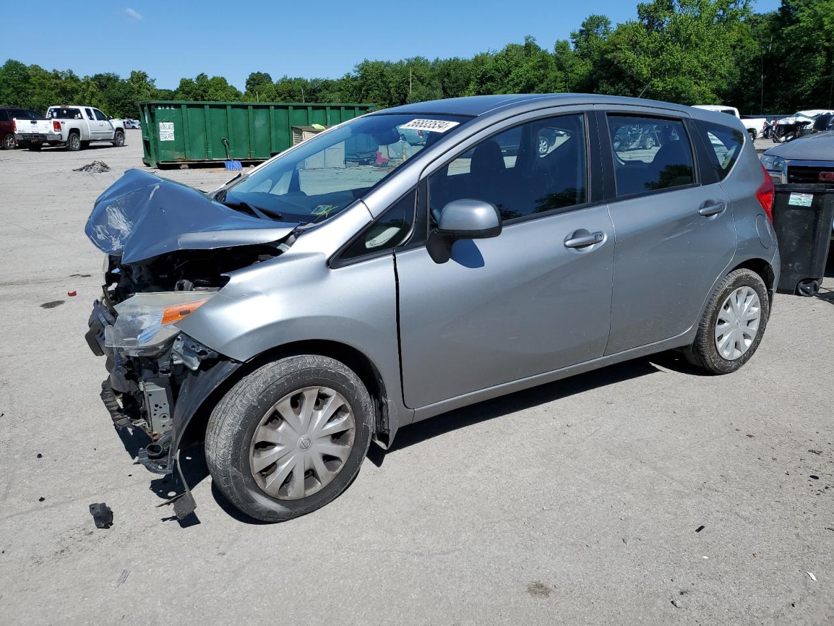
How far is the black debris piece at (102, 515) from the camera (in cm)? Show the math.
Endpoints: (101, 502), (101, 528)
True size ~ 12.0 cm
Size in the image = 528 - 502 = 26 px
Focal length ~ 710 px
Depth = focal length * true size / size in the image = 710 * 12.0 / 26 = 327.7 cm
